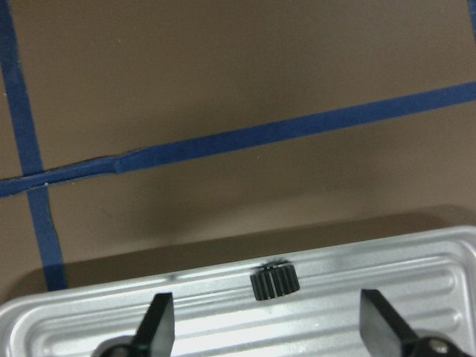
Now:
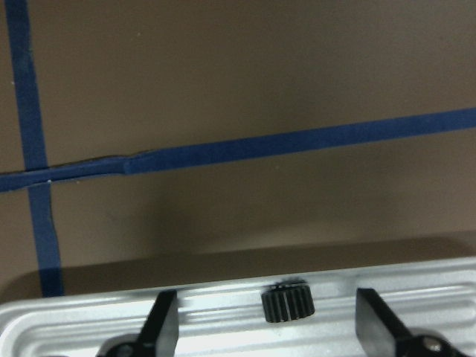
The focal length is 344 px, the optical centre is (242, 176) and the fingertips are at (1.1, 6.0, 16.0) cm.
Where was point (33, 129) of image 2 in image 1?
[27, 136]
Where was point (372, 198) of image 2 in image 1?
[350, 179]
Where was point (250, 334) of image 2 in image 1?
[242, 313]
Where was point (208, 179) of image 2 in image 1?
[194, 172]
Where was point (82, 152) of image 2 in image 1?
[74, 155]
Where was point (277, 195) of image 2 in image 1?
[260, 182]
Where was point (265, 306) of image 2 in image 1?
[253, 286]
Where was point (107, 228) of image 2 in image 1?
[103, 224]
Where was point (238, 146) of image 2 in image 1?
[220, 140]
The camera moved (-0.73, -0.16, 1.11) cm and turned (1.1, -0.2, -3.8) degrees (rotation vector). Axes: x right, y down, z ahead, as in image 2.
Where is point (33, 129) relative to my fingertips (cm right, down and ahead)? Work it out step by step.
Same point in image 1: (27, 136)
Lens distortion: small
With the camera's turn undone = (27, 136) rotated by (-1.1, 0.2, 3.8) degrees = (32, 129)
Disparity in x = 32 - 33 = -1 px, too small to triangulate
Depth ≈ 15.8 cm
Right of the camera = (x - centre x) × depth / focal length = (33 - 242) × 15.8 / 344 = -9.6 cm
Down from the camera = (y - centre y) × depth / focal length = (129 - 176) × 15.8 / 344 = -2.2 cm
Offset = (right, down, depth) - fingertips = (-9.6, -2.2, 15.8) - (1.1, 6.0, 16.0) = (-10.7, -8.2, -0.2) cm
Between the fingers? no
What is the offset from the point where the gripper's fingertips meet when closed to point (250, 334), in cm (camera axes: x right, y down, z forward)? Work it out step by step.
Same point in image 1: (242, 313)
Lens distortion: small
With the camera's turn undone = (242, 313) rotated by (-1.1, 0.2, 3.8) degrees = (234, 320)
Disparity in x = 234 - 250 = -16 px
Pixels from centre = 234 - 242 = -8 px
Depth = (focal length × move right - pixels from centre × move ahead) / disparity = (344 × (-0.73) - (-8) × 1.11) / (-16) = (-251.12 - (-8.88)) / (-16) = -242.24 / (-16) = 15.1 cm
Right of the camera = (x - centre x) × depth / focal length = (250 - 242) × 15.1 / 344 = 0.4 cm
Down from the camera = (y - centre y) × depth / focal length = (334 - 176) × 15.1 / 344 = 6.9 cm
Offset = (right, down, depth) - fingertips = (0.4, 6.9, 15.1) - (1.1, 6.0, 16.0) = (-0.7, 0.9, -0.9) cm
Between the fingers? yes
